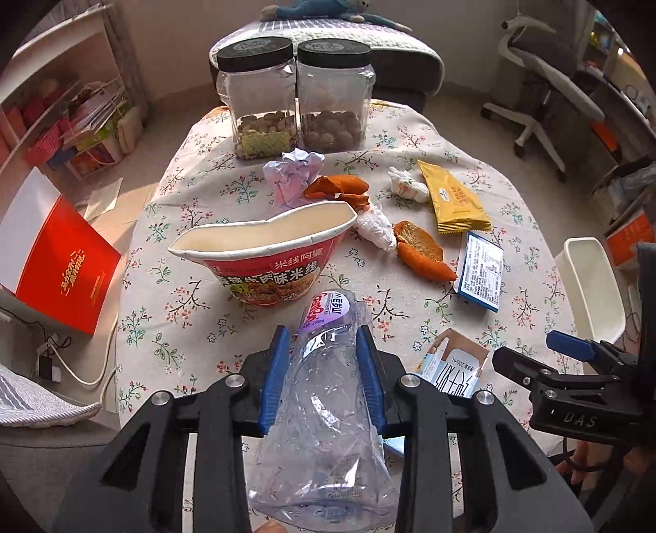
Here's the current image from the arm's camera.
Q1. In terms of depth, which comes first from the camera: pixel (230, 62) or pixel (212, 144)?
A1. pixel (230, 62)

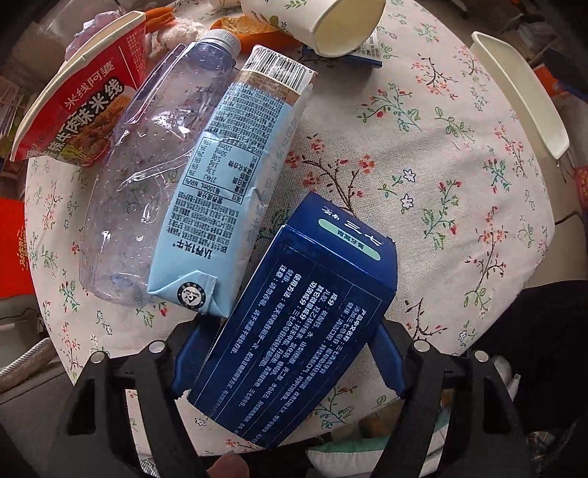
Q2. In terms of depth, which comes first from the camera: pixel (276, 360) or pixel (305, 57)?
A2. pixel (276, 360)

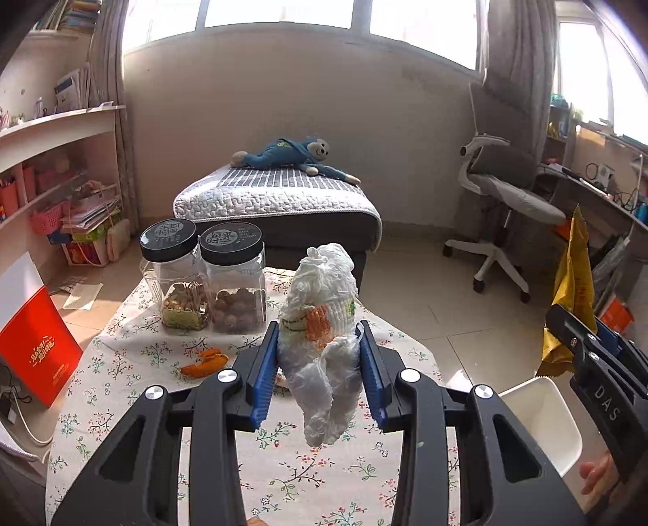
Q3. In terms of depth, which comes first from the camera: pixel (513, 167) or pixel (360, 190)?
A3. pixel (360, 190)

